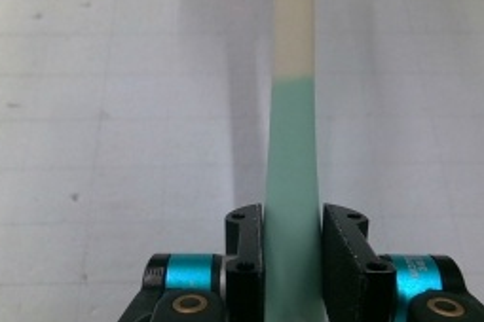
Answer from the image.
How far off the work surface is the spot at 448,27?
approximately 0.0 inches

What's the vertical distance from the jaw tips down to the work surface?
approximately 0.6 inches

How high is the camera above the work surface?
approximately 4.9 inches

